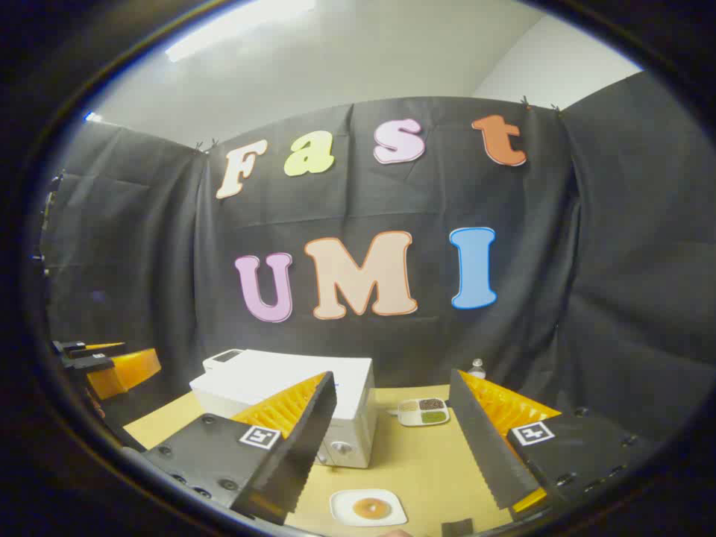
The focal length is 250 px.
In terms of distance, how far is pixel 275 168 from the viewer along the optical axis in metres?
0.84

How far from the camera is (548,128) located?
597 mm

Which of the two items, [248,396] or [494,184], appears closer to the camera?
[248,396]

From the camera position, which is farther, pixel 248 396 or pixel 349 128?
pixel 349 128

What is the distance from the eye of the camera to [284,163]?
32.80 inches

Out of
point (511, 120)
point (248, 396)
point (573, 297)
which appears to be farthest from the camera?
point (511, 120)

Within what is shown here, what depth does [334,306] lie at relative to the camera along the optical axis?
2.677 ft

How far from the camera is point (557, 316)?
2.039ft

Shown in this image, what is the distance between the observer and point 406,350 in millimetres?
779

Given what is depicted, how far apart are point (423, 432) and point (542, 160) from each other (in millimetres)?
1155

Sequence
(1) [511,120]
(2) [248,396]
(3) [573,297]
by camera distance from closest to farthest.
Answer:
(2) [248,396] → (3) [573,297] → (1) [511,120]

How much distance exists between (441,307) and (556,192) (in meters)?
0.66

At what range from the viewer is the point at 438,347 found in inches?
29.77

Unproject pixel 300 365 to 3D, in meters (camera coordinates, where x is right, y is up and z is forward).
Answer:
(-0.161, -0.288, 0.572)

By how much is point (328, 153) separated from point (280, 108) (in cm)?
45.1

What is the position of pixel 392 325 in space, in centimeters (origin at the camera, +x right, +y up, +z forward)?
(11.5, -22.1, 78.5)

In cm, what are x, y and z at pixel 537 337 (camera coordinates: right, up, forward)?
(64.4, -28.8, 65.4)

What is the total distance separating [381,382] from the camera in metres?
0.80

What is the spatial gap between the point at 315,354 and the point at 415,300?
441mm

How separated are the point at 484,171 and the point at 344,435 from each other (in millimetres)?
958

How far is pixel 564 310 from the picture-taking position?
60.6 centimetres

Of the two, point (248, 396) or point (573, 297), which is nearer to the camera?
point (248, 396)

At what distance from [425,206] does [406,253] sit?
195mm
